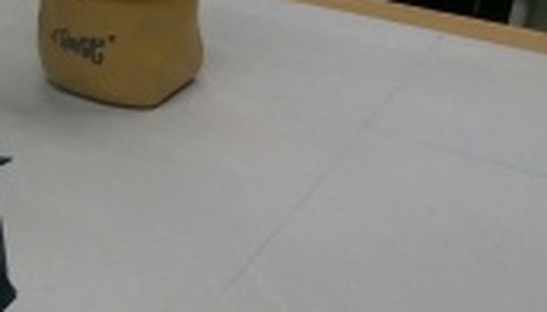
<question>Which is closer to the camera if you compare pixel (303, 7) and the tan holder seen at (122, 20)?
A) the tan holder seen at (122, 20) B) pixel (303, 7)</question>
<answer>A</answer>
<question>How far off is the table seen at (373, 234) from whoever took this picture?
A) 267 mm B) 514 mm</question>
<answer>A</answer>
<question>How far is pixel (20, 132) from me, looking through this camera?
A) 219 mm B) 322 mm</question>
<answer>B</answer>
<question>Which object lies further away from the lens, pixel (430, 195) or pixel (529, 23)?
A) pixel (529, 23) B) pixel (430, 195)</question>
<answer>A</answer>
<question>What's the distance from my viewpoint to pixel (440, 135)?
A) 99 mm B) 223 mm C) 148 mm D) 335 mm</question>
<answer>D</answer>
<question>For this photo, is pixel (30, 249) or pixel (440, 144) closer to the camera?
A) pixel (30, 249) B) pixel (440, 144)</question>
<answer>A</answer>
<question>How far is the table seen at (373, 234) located from the tan holder seen at (122, 20)?
A) 97 mm B) 152 mm</question>
<answer>B</answer>
